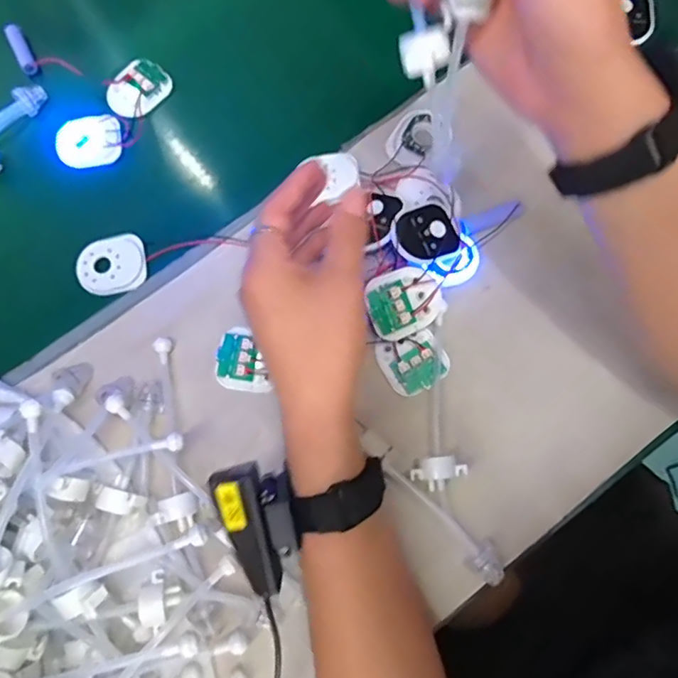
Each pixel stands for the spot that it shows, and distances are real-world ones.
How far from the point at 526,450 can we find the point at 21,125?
0.533 meters

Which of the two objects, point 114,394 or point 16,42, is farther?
point 16,42

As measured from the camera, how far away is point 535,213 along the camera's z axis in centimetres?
44.7

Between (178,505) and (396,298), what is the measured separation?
215 millimetres

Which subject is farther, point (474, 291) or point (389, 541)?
point (474, 291)

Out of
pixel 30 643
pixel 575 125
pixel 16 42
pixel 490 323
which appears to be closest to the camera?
pixel 575 125

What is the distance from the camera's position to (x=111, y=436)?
418 mm

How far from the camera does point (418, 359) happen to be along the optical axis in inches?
16.42

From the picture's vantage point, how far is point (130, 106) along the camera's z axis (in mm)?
503

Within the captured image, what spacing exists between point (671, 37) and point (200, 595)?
0.598 metres

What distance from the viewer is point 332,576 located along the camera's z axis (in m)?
0.305

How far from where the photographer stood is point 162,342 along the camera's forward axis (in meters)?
0.425

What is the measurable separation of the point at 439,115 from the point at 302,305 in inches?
10.07

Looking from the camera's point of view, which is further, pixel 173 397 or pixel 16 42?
pixel 16 42

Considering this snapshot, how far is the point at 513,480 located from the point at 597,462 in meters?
0.064

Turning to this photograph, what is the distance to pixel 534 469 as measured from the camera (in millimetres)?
409

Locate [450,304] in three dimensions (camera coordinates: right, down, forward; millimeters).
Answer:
(90, -28, 440)

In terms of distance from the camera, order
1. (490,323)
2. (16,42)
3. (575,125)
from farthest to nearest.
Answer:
(16,42), (490,323), (575,125)

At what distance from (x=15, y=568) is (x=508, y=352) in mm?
374

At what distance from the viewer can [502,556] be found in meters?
0.381

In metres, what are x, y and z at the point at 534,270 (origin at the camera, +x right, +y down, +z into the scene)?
(0.160, -0.056, 0.447)

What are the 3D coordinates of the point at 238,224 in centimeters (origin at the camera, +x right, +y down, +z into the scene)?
(-8.5, -9.6, 46.1)

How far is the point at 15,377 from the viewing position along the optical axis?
432 millimetres
